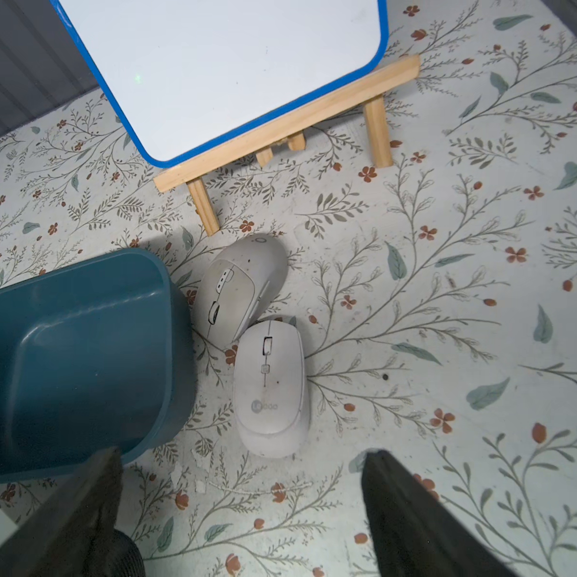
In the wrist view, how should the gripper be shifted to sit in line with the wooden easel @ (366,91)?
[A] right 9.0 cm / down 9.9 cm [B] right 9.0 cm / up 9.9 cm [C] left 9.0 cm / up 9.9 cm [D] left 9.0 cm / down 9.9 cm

[B] right 9.0 cm / up 9.9 cm

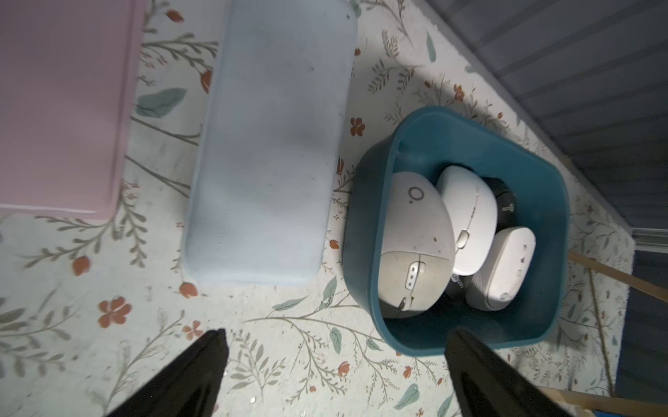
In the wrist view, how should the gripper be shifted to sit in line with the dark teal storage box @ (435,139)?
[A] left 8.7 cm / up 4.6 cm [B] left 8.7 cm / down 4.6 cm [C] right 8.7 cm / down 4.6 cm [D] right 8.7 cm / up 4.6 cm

[D] right 8.7 cm / up 4.6 cm

